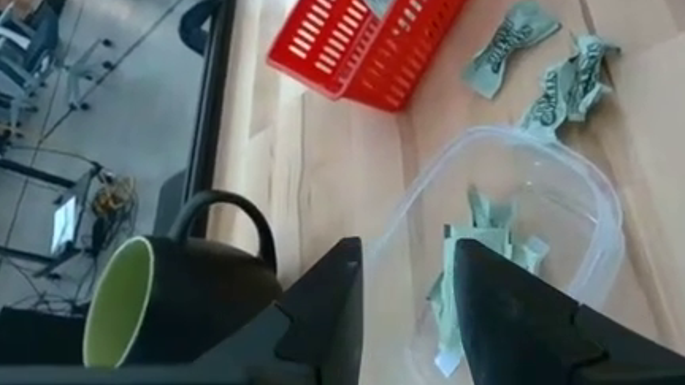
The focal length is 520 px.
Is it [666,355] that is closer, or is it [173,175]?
[666,355]

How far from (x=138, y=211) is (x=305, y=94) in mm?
2501

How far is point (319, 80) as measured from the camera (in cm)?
39.5

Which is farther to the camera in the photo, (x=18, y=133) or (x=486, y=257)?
(x=18, y=133)

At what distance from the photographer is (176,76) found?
2.950 m

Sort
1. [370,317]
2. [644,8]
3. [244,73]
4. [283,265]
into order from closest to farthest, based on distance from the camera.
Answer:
[644,8], [370,317], [283,265], [244,73]

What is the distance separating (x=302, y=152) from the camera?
410mm

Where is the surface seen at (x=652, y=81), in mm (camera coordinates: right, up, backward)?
(144, 51, -229)

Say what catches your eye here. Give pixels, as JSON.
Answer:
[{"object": "clear plastic tub", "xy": [584, 200]}]

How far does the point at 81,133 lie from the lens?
3.890 meters

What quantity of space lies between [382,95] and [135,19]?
13.482 ft

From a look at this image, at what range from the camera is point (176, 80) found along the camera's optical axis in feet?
9.621

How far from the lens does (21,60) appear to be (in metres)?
3.823

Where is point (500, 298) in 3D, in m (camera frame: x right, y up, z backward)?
(0.024, -0.016, -0.079)

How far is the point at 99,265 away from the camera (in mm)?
2824

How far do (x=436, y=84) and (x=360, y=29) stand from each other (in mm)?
105

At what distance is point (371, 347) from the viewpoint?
300 mm

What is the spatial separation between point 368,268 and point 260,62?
27.7 centimetres
